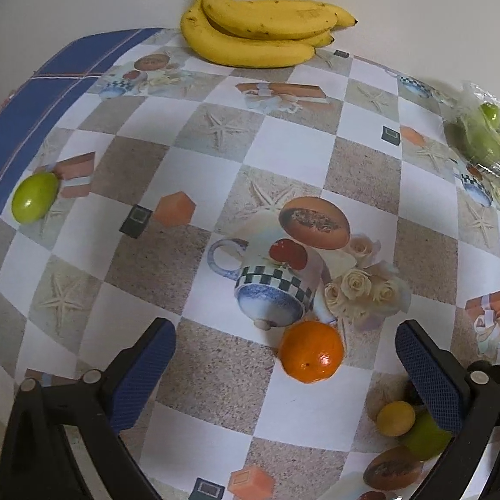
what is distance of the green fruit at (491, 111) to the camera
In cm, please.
24.4cm.

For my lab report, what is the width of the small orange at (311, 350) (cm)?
3.6cm.

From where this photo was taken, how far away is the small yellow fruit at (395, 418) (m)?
0.131m.

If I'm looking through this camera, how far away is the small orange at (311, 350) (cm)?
13.4cm.

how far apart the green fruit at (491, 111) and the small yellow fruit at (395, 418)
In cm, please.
37.2cm.

